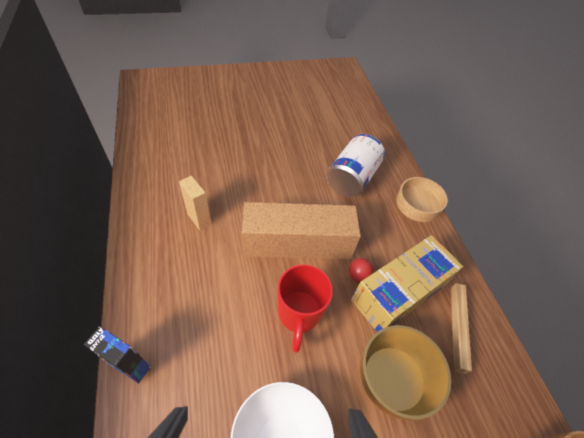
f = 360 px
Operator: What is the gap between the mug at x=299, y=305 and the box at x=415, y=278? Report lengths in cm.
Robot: 4.8 centimeters
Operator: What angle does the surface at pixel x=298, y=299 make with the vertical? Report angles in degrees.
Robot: 90°
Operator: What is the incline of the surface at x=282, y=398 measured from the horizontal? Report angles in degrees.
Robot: 53°
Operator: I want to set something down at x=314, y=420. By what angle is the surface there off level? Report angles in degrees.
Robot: 53°
